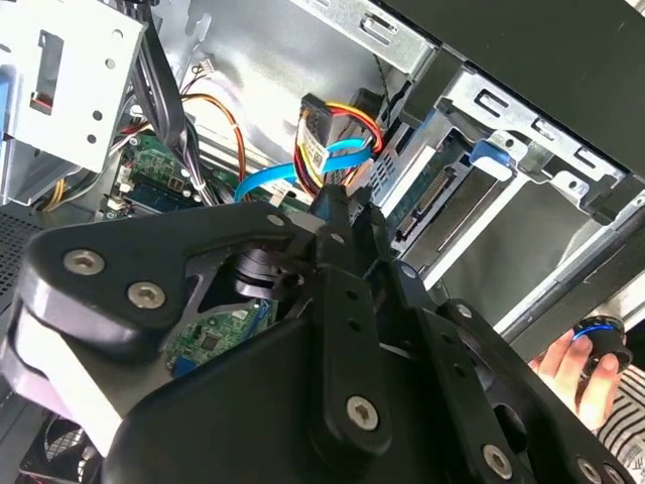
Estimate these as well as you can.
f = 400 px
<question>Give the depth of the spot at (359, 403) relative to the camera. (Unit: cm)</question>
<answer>6.5 cm</answer>
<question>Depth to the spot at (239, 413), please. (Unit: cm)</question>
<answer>6.1 cm</answer>
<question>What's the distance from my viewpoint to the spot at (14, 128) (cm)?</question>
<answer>14.7 cm</answer>
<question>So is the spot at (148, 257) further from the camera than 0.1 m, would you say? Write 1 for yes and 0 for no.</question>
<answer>0</answer>
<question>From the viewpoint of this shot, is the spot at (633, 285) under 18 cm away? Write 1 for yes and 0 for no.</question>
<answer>0</answer>
